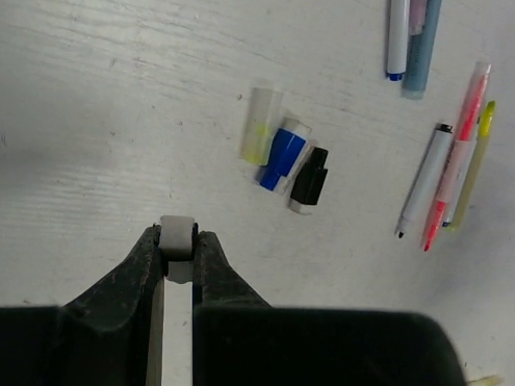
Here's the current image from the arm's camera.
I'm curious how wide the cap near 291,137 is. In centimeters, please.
I'd say 1.5 centimeters.
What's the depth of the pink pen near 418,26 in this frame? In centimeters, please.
Somewhere near 22.9 centimeters.
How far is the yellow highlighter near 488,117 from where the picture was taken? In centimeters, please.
I'd say 29.6 centimeters.
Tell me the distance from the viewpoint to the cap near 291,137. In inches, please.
It's about 8.6 inches away.
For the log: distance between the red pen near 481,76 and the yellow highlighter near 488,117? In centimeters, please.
The distance is about 3.2 centimeters.
